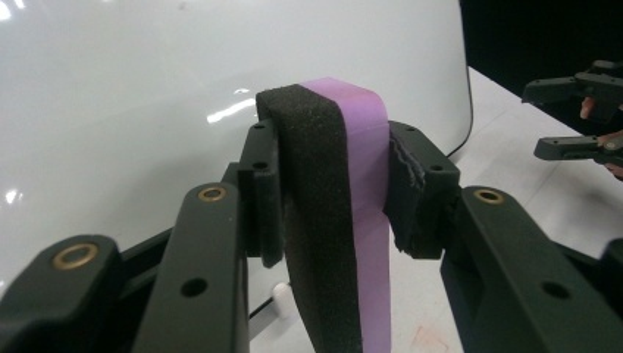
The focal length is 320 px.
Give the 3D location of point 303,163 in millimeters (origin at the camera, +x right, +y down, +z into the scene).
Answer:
(-2, -4, 95)

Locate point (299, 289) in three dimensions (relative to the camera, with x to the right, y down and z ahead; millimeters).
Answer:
(-5, 48, 137)

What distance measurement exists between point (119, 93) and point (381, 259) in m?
0.131

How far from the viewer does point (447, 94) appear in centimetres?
30.8

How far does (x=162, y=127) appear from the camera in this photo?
0.499 ft

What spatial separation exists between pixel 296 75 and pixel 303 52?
0.016 metres

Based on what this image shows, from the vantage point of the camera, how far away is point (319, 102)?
9.8 cm

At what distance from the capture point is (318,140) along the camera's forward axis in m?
0.094

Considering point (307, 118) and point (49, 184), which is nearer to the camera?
point (307, 118)

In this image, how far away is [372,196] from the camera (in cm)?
10.5

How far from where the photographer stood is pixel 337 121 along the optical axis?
94mm

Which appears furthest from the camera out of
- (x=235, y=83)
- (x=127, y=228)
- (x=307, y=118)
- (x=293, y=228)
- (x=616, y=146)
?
(x=616, y=146)

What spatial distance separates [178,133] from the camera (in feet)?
0.515

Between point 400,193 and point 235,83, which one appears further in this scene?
point 235,83

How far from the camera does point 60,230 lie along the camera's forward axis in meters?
0.132

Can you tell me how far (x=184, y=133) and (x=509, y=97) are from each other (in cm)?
48.5

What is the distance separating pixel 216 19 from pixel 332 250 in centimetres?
13.3
